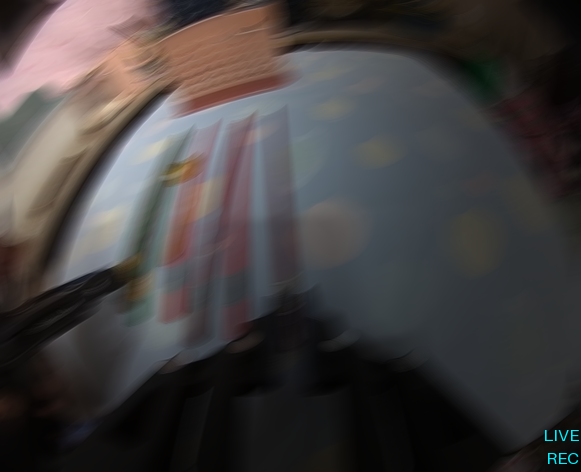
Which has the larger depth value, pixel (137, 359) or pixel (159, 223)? pixel (159, 223)
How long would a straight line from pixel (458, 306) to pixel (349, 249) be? 77mm
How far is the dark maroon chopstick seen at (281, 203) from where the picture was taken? 159mm
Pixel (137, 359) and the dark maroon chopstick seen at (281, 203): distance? 162mm
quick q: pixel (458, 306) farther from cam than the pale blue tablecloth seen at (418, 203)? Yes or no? no
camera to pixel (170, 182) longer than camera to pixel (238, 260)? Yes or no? yes
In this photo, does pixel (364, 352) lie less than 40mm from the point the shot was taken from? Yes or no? no
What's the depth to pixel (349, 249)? 133mm
